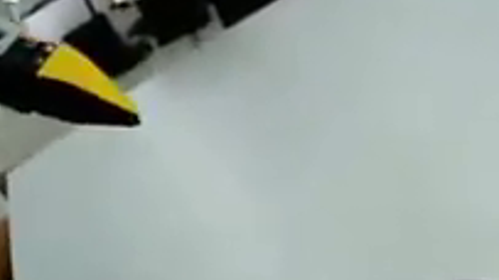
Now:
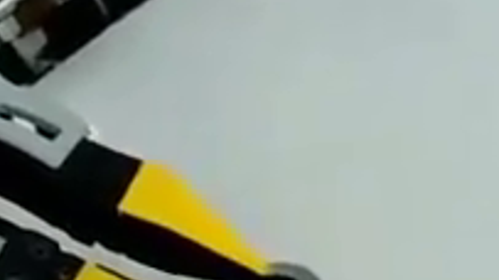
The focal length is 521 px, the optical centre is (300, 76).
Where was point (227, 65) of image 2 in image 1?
[376, 81]
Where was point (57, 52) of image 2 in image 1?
[156, 32]
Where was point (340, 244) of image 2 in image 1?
out of view
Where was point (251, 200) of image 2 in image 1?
[417, 217]
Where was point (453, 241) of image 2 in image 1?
out of view
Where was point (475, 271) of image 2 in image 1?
out of view
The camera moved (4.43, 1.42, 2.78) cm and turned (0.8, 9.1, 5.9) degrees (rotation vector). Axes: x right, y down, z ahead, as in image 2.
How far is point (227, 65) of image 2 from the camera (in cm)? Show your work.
Same point in image 1: (376, 81)
Lens distortion: small
Corrected for the turn = (376, 81) rotated by (-0.8, -9.1, -5.9) degrees = (293, 85)
Parallax in x = 293 − 227 = 66 px
Pixels from centre = 293 − 300 = -7 px
Depth = (focal length × move right − pixels from centre × move ahead) / parallax = (521 × 4.43 − (-7) × 2.78) / 66 = (2308.03 − (-19.46)) / 66 = 2327.49 / 66 = 35.3 cm
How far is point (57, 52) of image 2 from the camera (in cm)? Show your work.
Same point in image 1: (156, 32)
Lens distortion: too large to triangulate
Depth ≈ 292.2 cm
